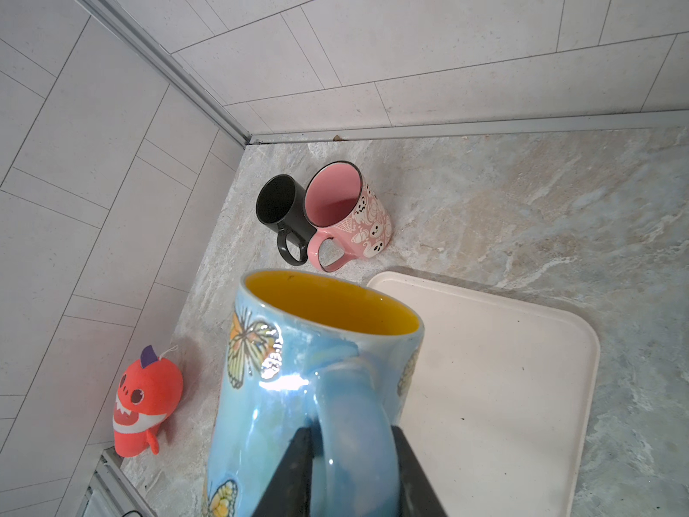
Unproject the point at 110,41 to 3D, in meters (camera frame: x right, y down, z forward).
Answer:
(-0.406, -0.352, 0.537)

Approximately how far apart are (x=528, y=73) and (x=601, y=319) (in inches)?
11.37

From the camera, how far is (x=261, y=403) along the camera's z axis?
10.0 centimetres

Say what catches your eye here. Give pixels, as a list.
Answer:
- handle (355,403)

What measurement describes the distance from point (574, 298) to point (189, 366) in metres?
0.633

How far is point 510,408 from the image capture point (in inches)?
11.90

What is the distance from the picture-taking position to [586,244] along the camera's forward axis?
0.324 metres

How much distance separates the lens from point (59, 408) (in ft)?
1.758

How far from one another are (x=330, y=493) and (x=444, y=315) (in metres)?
0.331

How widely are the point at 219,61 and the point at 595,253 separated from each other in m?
0.652

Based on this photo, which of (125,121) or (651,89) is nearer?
(651,89)

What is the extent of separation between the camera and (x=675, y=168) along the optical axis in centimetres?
31.1

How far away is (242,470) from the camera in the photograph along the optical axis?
0.104 metres

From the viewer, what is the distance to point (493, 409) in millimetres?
309

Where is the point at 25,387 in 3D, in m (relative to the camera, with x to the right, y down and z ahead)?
(-0.557, 0.209, 0.496)

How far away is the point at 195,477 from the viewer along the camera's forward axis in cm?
47.1

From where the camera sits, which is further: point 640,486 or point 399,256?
point 399,256
